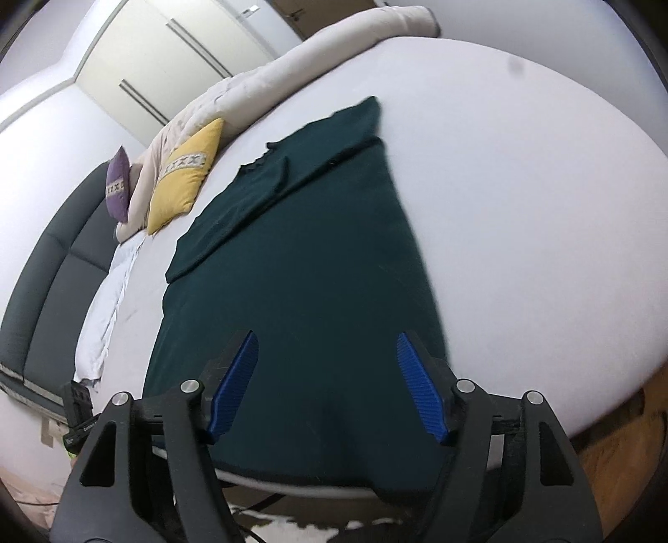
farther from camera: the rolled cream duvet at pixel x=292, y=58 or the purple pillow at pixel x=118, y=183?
the purple pillow

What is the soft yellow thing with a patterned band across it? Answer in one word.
Cushion

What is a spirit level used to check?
Whether a surface is level

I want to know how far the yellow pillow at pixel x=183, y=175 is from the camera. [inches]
33 inches

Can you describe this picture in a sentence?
A gripper with blue finger pads is held over a bed where a dark green long-sleeved garment is laid out, with cushions and a rolled-up cover further back.

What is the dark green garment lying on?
It is lying on the bed.

